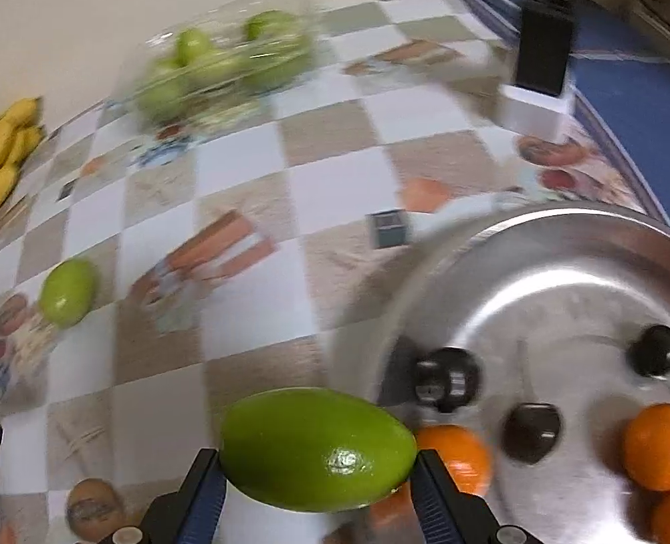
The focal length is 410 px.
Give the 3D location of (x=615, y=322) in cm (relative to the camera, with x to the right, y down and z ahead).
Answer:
(14.8, 1.9, 17.8)

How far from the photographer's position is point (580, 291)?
18.9 centimetres

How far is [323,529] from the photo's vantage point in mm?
158

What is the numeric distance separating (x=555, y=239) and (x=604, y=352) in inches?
2.45

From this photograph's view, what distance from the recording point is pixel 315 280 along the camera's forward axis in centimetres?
22.5

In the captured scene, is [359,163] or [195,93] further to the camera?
[195,93]

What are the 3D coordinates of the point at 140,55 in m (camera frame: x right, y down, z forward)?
(-0.191, -0.235, 0.348)

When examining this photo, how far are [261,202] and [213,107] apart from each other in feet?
0.46

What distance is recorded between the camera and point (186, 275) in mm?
246

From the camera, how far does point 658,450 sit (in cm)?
11.8

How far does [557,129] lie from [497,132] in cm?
4.3

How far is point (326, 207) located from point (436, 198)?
66 millimetres

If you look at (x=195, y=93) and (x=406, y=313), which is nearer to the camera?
(x=406, y=313)

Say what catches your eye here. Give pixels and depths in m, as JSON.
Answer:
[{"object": "large green fruit", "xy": [318, 450], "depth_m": 0.095}]

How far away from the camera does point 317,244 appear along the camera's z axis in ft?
0.78

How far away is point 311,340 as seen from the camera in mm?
208

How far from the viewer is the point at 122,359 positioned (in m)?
0.23

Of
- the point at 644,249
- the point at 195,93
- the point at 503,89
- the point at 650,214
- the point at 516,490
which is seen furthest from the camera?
the point at 195,93
